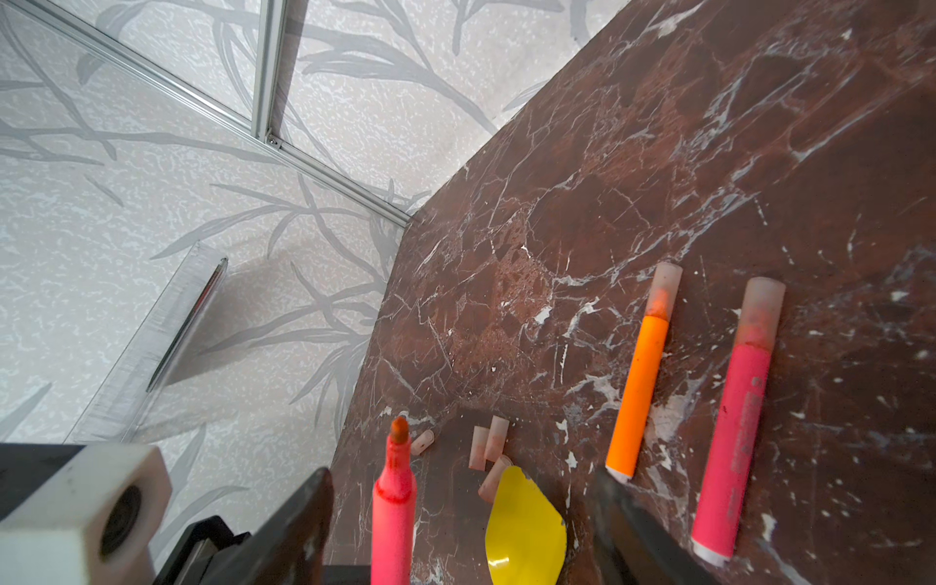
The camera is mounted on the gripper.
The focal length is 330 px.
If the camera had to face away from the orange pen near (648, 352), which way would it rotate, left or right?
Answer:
Left.
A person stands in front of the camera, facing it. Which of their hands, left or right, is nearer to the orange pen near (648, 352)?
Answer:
Left.
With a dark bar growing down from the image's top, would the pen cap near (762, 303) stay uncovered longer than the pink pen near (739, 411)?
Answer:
No.
